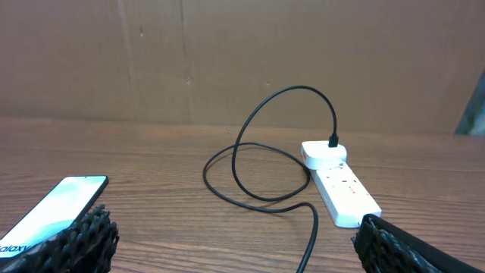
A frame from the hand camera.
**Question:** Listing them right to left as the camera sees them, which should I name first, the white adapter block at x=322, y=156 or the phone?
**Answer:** The white adapter block.

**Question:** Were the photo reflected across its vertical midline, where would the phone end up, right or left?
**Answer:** Right.

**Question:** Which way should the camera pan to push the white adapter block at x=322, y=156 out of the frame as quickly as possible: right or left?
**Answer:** Left.

